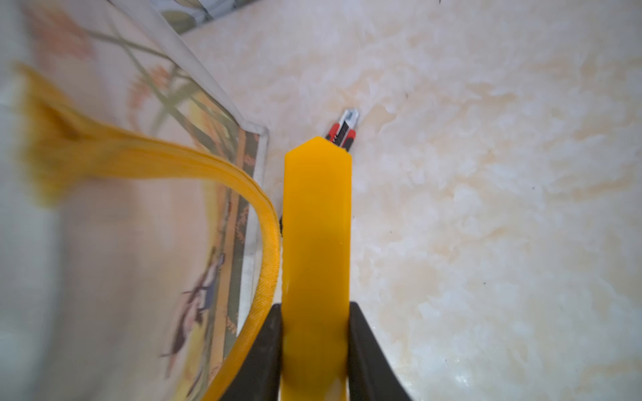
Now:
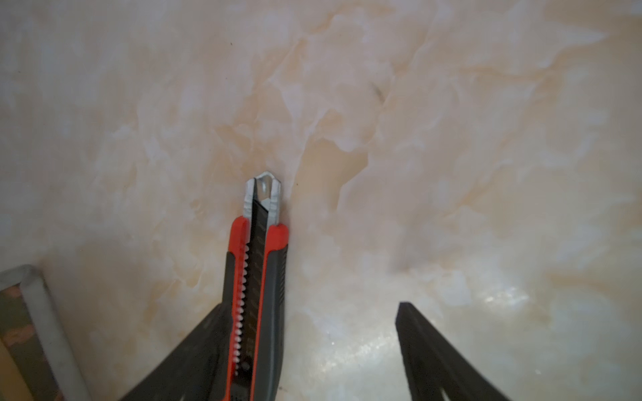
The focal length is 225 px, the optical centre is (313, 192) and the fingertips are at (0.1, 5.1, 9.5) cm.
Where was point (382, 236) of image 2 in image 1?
[394, 148]
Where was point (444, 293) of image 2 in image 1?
[414, 178]
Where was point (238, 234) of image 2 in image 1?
[334, 131]
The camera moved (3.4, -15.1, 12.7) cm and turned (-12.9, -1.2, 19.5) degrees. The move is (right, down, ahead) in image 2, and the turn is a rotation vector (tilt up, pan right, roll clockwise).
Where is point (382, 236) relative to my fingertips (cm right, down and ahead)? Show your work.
In image 1: (394, 148)
Lens distortion: small
Without the rotation = (394, 148) rotated by (12.9, 1.2, -19.5) degrees = (376, 64)
Shift in y = 64 − 236 = -172 px
Pixels from centre = 64 − 192 = -128 px
Depth = (focal length × move down − pixels from centre × move ahead) ÷ shift = (225 × (-15.1) − (-128) × 12.7) ÷ (-172) = (-3397.5 − (-1625.6)) ÷ (-172) = -1771.9 ÷ (-172) = 10.3 cm
Right of the camera = (x − centre x) × depth ÷ focal length = (382 − 313) × 10.3 ÷ 225 = 3.2 cm
Down from the camera = (y − centre y) × depth ÷ focal length = (236 − 192) × 10.3 ÷ 225 = 2.0 cm
Offset = (right, down, depth) − fingertips = (3.2, 2.0, 10.3) − (0.1, 5.1, 9.5) = (3.1, -3.1, 0.8) cm
Between the fingers? no
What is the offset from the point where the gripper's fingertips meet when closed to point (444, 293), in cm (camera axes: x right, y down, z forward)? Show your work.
In image 1: (414, 178)
Lens distortion: small
Without the rotation = (414, 178) rotated by (12.9, 1.2, -19.5) degrees = (406, 89)
Shift in y = 89 − 293 = -204 px
Pixels from centre = 89 − 192 = -103 px
Depth = (focal length × move down − pixels from centre × move ahead) ÷ shift = (225 × (-15.1) − (-103) × 12.7) ÷ (-204) = (-3397.5 − (-1308.1)) ÷ (-204) = -2089.4 ÷ (-204) = 10.2 cm
Right of the camera ≈ 6.0 cm
Down from the camera ≈ 4.3 cm
Offset = (right, down, depth) − fingertips = (6.0, 4.3, 10.2) − (0.1, 5.1, 9.5) = (5.9, -0.8, 0.7) cm
Between the fingers? no
